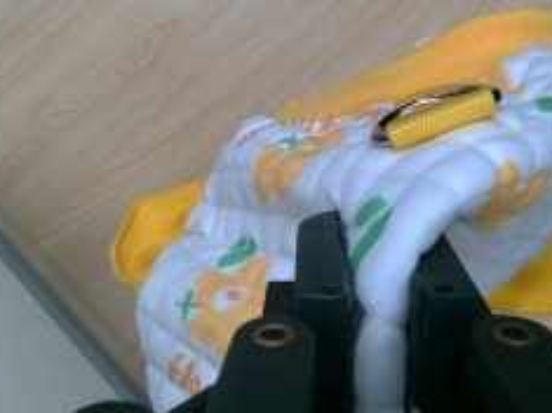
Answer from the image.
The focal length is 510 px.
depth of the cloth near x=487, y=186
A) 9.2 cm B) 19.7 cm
A)
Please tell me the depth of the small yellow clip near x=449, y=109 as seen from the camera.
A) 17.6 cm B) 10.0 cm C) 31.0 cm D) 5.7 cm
B)
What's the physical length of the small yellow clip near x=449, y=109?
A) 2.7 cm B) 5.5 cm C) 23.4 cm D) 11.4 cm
A)
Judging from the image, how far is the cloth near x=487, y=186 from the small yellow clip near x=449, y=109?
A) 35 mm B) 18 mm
B)
